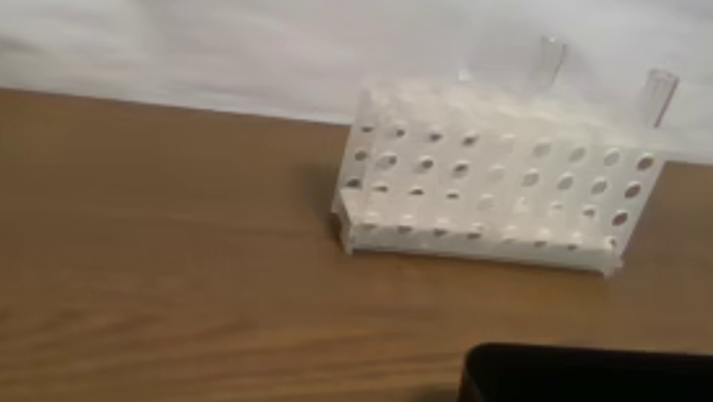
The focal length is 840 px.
The tray at pixel (662, 377) is it farther from camera than the point at (605, 330)? Reply YES or NO.
Answer: NO.
How far is the point at (387, 398) from me, looking through this camera? In millimeters, please. Digits only.
Answer: 394
In this picture, how far from the camera is the rack at pixel (501, 182)? In millimeters, please. Digits only.
Answer: 504
When you look at this photo, can you tell me which of the two, the point at (670, 53) or the point at (16, 245), is positioned farther away from the camera that took it?
Answer: point at (670, 53)
Of the two, the point at (286, 167) and the point at (213, 377), which is closest to the camera?
Answer: point at (213, 377)
